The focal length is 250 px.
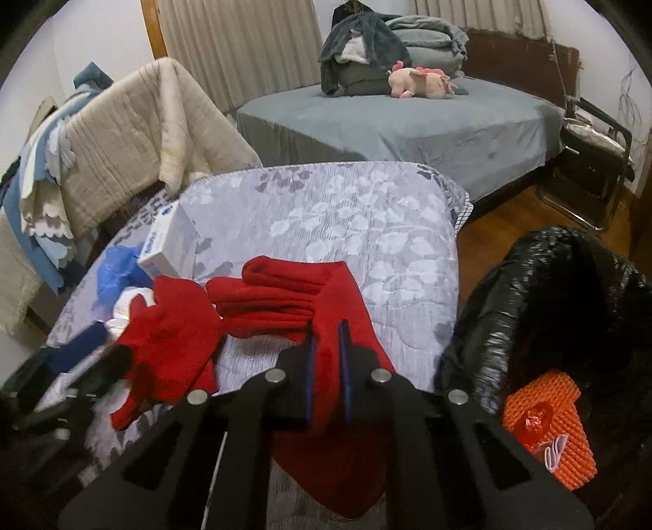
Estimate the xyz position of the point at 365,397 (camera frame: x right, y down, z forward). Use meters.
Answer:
(0.012, 0.041, 0.070)

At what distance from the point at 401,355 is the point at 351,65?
1.398 m

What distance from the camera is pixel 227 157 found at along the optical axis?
52.3 cm

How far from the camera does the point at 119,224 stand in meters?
0.450

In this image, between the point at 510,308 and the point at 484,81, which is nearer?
the point at 510,308

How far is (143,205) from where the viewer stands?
45.3 centimetres

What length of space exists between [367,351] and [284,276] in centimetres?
5.8

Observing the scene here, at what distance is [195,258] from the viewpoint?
0.850ft

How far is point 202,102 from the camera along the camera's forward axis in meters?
0.410

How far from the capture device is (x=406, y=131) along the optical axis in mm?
542

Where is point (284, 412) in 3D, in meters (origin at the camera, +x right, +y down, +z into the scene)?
(-0.012, 0.042, 0.063)

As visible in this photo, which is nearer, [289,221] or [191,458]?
[191,458]

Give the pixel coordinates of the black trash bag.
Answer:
(550,294)

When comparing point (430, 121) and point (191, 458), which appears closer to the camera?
point (191, 458)

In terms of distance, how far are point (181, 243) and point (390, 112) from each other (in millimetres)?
724

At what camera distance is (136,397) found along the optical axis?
0.360ft

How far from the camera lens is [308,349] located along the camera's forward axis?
0.093 m

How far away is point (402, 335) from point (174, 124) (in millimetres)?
493
